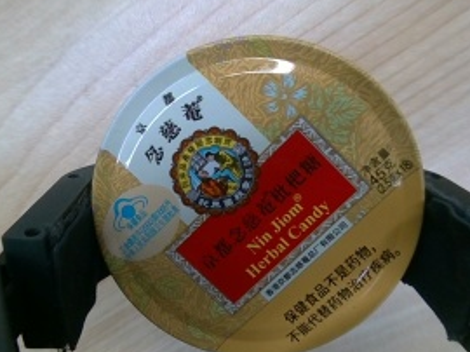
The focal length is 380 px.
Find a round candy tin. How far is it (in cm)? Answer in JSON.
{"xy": [258, 196], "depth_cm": 7.3}
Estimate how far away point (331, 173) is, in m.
0.072
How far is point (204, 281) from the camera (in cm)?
7.6
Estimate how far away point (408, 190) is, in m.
0.072
